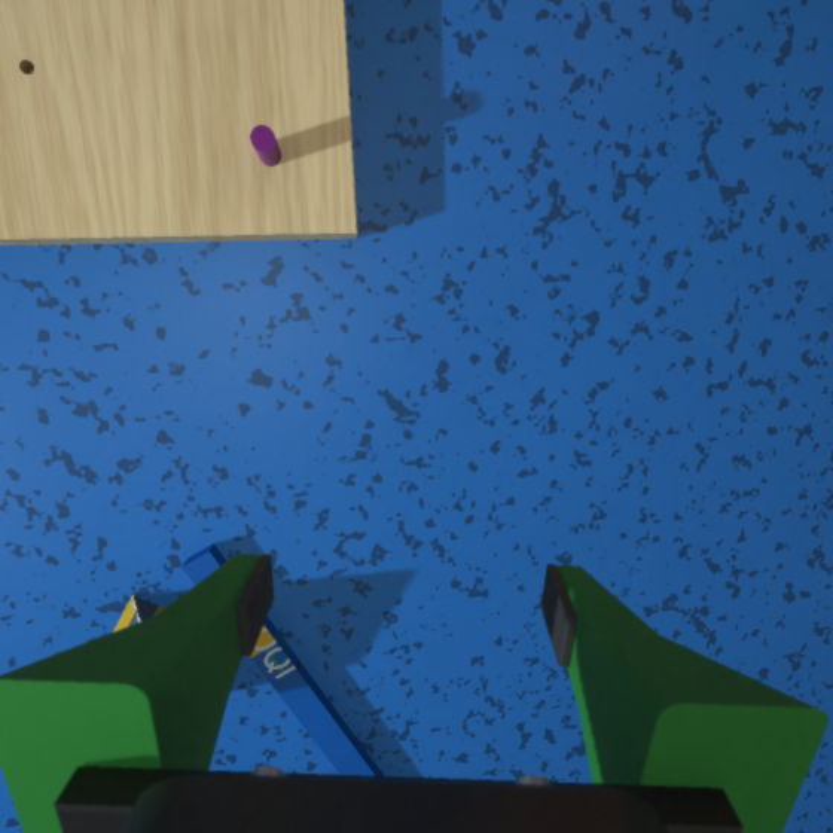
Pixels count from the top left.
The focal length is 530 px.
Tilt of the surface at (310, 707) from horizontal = 0 degrees
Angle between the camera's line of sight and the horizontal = 76 degrees
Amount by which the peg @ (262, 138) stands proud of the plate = 0.7 inches
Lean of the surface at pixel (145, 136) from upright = 90 degrees
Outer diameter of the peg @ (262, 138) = 0.3 inches
